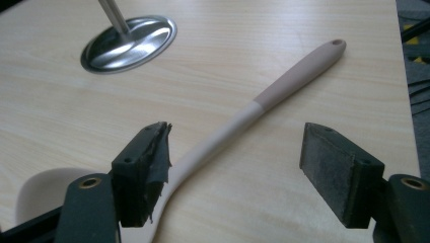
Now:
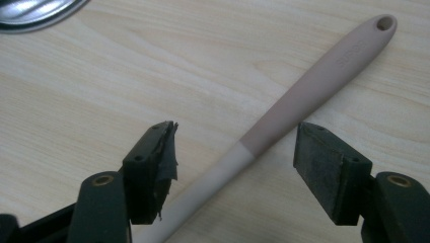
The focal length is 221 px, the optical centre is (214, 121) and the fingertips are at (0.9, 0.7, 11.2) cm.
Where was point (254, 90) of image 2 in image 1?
[261, 84]
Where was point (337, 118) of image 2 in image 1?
[319, 93]
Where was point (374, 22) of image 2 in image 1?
[330, 42]
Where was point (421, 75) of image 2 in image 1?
[375, 67]
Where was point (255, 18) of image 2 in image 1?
[258, 52]
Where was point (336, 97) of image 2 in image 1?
[315, 83]
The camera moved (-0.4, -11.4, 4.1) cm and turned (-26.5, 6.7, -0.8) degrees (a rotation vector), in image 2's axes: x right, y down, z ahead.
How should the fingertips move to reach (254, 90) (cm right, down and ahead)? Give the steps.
In image 1: (261, 84)
Lens distortion: small
With the camera's turn undone = (261, 84) rotated by (26.5, -6.7, 0.8) degrees = (243, -37)
Parallax in y = -37 − 90 = -127 px
Pixels from centre = -37 − 121 = -158 px
Depth = (focal length × move down − pixels from centre × move ahead) / parallax = (221 × (-11.4) − (-158) × 4.1) / (-127) = (-2519.4 − (-647.8)) / (-127) = -1871.6 / (-127) = 14.7 cm
Right of the camera = (x − centre x) × depth / focal length = (254 − 214) × 14.7 / 221 = 2.7 cm
Down from the camera = (y − centre y) × depth / focal length = (90 − 121) × 14.7 / 221 = -2.1 cm
Offset = (right, down, depth) − fingertips = (2.7, -2.1, 14.7) − (0.9, 0.7, 11.2) = (1.8, -2.8, 3.5) cm
Between the fingers? no
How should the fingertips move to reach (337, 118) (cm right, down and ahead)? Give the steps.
In image 1: (319, 93)
Lens distortion: small
With the camera's turn undone = (319, 93) rotated by (26.5, -6.7, 0.8) degrees = (306, -20)
Parallax in y = -20 − 118 = -138 px
Pixels from centre = -20 − 121 = -141 px
Depth = (focal length × move down − pixels from centre × move ahead) / parallax = (221 × (-11.4) − (-141) × 4.1) / (-138) = (-2519.4 − (-578.1)) / (-138) = -1941.3 / (-138) = 14.1 cm
Right of the camera = (x − centre x) × depth / focal length = (337 − 214) × 14.1 / 221 = 7.8 cm
Down from the camera = (y − centre y) × depth / focal length = (118 − 121) × 14.1 / 221 = -0.2 cm
Offset = (right, down, depth) − fingertips = (7.8, -0.2, 14.1) − (0.9, 0.7, 11.2) = (6.9, -0.9, 2.9) cm
Between the fingers? no
